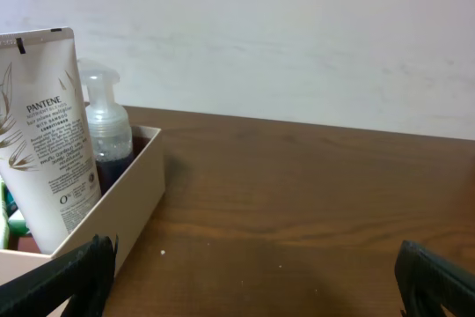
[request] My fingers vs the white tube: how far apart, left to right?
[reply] Roughly 5.3in left.
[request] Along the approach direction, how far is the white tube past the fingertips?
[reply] Around 3.7in forward.
